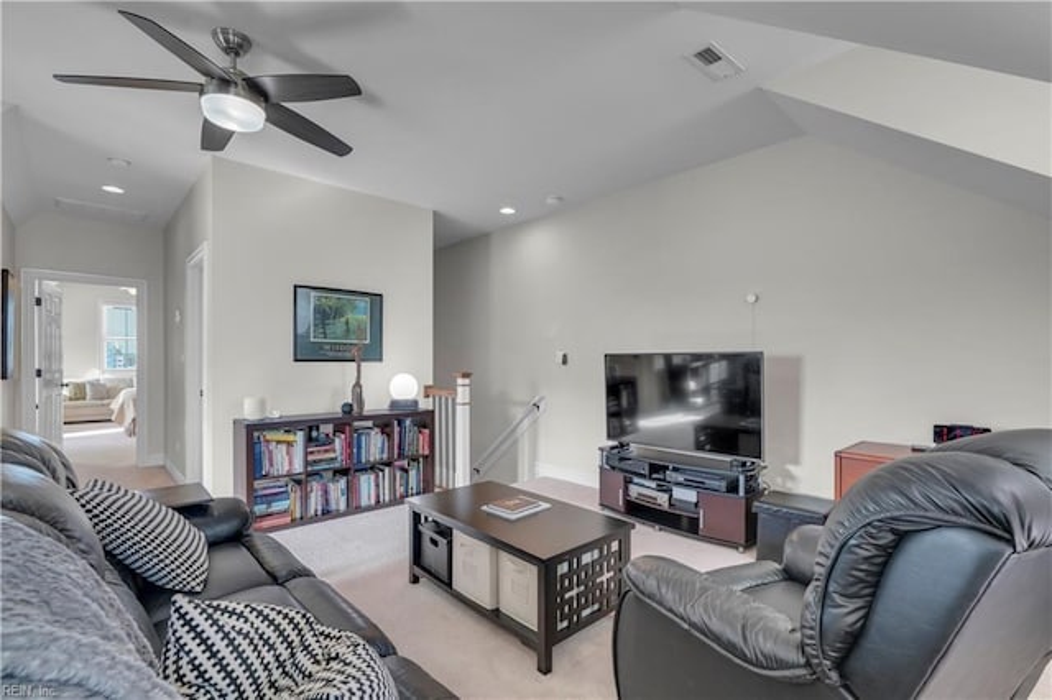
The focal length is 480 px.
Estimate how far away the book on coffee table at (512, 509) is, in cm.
240.7
